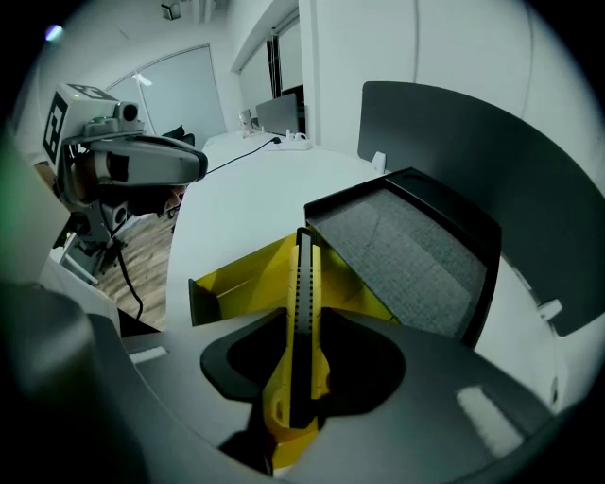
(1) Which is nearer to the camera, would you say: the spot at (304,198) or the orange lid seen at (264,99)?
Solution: No orange lid in view
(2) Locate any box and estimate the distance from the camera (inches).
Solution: (240,280), 6.8 inches
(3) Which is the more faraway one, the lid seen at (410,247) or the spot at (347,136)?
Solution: The spot at (347,136)
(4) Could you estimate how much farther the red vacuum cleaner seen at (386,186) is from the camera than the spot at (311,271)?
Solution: Red vacuum cleaner not found
